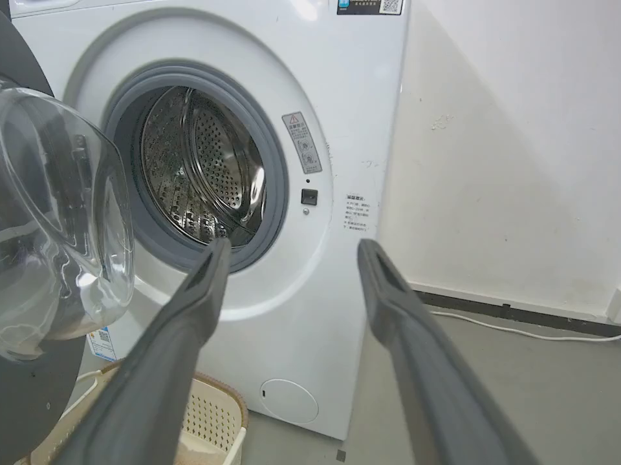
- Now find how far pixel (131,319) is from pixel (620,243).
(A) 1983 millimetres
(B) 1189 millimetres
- B
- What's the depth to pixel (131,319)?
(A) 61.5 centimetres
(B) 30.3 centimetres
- A
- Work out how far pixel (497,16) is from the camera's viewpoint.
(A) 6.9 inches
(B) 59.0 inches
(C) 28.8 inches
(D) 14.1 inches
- C
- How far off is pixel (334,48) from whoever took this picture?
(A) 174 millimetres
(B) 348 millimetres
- B
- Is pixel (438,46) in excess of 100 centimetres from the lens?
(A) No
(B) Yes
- A
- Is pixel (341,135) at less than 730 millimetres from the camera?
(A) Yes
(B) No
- A
